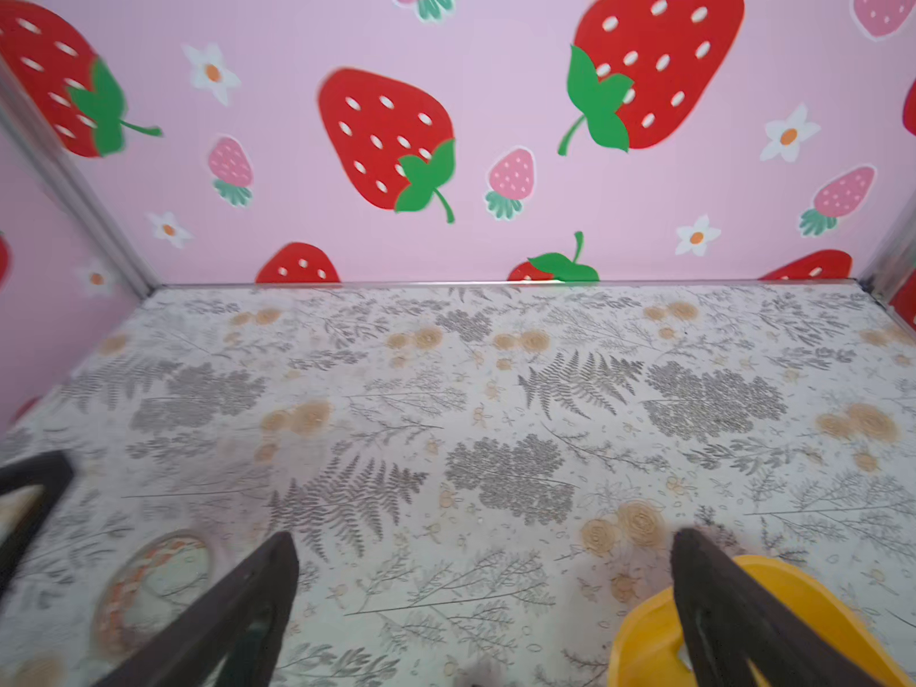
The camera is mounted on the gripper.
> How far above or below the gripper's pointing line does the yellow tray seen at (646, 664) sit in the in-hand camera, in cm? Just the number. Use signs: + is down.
23.5
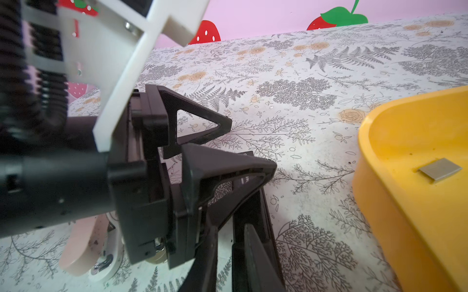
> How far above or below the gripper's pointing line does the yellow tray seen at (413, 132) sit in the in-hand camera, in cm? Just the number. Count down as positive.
-3.1
